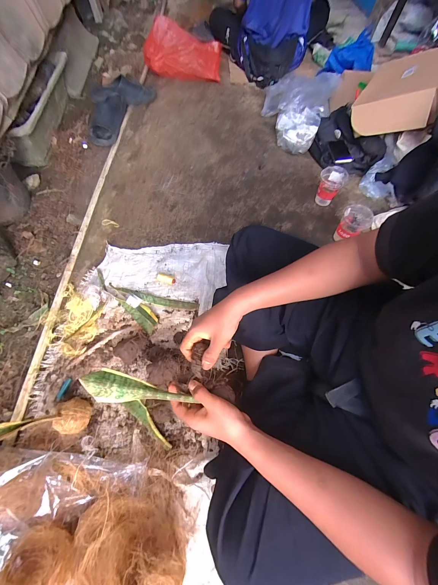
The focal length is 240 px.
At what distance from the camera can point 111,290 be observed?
2.458ft

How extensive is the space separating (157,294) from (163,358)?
229mm

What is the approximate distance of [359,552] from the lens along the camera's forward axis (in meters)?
0.276

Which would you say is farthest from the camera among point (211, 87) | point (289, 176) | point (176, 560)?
point (211, 87)

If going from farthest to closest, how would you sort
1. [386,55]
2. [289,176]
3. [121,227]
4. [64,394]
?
[386,55], [289,176], [121,227], [64,394]

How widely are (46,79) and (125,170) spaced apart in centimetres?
38.2

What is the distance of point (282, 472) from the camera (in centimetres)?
33.3

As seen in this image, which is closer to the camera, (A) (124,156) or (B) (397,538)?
(B) (397,538)

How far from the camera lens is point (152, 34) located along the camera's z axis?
1170mm

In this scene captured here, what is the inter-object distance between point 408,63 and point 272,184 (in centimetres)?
62.3

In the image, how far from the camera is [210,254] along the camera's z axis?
0.798 meters

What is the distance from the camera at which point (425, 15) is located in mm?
1336

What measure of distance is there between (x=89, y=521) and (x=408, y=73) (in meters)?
1.623

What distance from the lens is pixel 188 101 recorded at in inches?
46.70

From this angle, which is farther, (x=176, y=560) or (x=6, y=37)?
(x=6, y=37)

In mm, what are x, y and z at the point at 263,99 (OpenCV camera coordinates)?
(223, -971, 1219)

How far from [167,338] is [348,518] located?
0.516 meters

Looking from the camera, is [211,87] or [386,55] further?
[386,55]

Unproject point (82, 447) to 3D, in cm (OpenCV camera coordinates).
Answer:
(-30.6, 34.6, 54.2)

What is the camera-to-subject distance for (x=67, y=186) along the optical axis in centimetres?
91.4

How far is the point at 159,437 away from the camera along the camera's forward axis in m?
0.560

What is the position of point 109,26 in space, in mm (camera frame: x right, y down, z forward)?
(-539, -1311, 1192)

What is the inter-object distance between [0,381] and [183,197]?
0.810 metres
